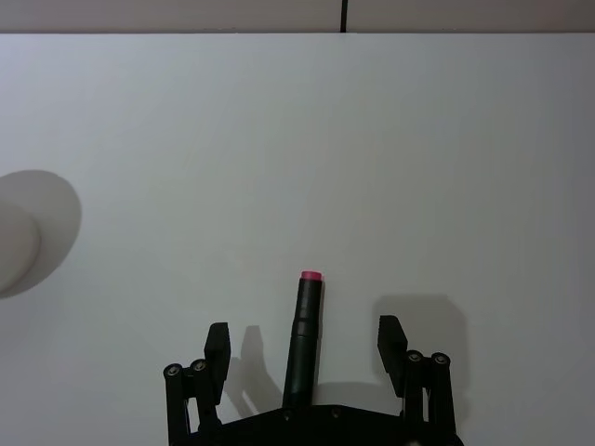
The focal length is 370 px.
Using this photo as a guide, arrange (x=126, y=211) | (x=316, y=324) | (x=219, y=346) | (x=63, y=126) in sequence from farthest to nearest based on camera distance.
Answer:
(x=63, y=126) → (x=126, y=211) → (x=316, y=324) → (x=219, y=346)

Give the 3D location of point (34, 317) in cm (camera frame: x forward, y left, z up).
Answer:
(22.7, 16.3, -5.9)

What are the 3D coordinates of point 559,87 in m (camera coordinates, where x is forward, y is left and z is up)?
(0.270, -0.197, 0.101)

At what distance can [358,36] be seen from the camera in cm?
29.9

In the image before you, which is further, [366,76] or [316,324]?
[366,76]

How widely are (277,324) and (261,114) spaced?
0.154m

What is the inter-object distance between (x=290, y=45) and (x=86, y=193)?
195mm

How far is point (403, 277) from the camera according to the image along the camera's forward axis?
228 mm

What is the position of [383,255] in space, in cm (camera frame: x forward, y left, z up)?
(23.3, -5.6, -2.0)

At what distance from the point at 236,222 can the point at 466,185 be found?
0.516 feet

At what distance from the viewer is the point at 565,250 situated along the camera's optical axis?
0.230 metres

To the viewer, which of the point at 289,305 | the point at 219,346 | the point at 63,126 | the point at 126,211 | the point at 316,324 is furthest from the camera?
the point at 63,126

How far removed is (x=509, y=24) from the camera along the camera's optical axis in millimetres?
287

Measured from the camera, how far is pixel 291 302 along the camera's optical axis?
0.737ft

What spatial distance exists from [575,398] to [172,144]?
0.300 meters

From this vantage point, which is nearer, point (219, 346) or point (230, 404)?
point (219, 346)

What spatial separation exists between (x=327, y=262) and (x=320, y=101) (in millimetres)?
125

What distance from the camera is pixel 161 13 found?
0.297 metres

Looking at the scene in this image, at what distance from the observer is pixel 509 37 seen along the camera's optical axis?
0.949ft

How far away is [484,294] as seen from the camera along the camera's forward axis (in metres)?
0.223

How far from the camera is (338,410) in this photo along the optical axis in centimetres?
11.7

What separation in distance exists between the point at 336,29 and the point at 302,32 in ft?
0.092

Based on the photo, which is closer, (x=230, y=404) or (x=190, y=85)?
(x=230, y=404)
